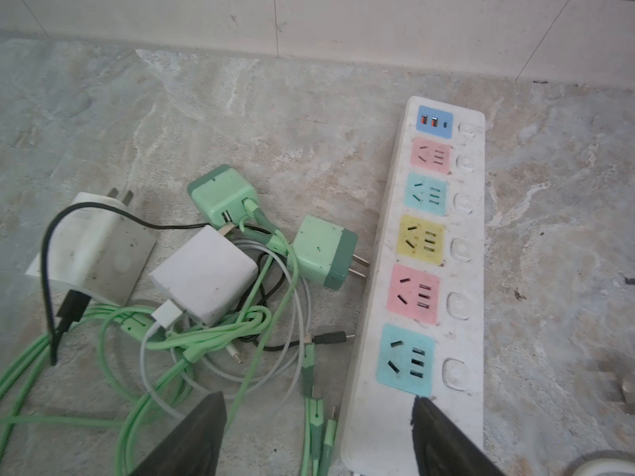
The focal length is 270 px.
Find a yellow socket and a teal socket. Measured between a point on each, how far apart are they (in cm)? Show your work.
Yellow socket: pixel (422, 239), depth: about 20.2 cm
Teal socket: pixel (405, 358), depth: about 16.6 cm
Gap in the image plane: about 7.5 cm
Depth gap = 20.2 - 16.6 = 3.6 cm
Total distance = sqrt(gap in the image plane^2 + depth gap^2) = sqrt(7.5^2 + 3.6^2) = 8.3 cm
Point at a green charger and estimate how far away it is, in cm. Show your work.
Location: (322, 251)
Edges: (293, 241), (351, 263)
Apparent size = sqrt((351 - 293)^2 + (263 - 241)^2) = 62 px
Actual size: about 4.5 cm
Distance = focal length * actual size / apparent size = 270 * 4.5 / 62 = 19.6 cm
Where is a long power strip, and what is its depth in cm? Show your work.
Location: (477, 268)
Edges: (366, 286), (483, 286)
Apparent size = 483 - 366 = 117 px
Actual size: about 8.4 cm
Distance = focal length * actual size / apparent size = 270 * 8.4 / 117 = 19.4 cm
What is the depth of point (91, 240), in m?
0.163
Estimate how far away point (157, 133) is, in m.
0.272
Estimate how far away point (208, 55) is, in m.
0.330
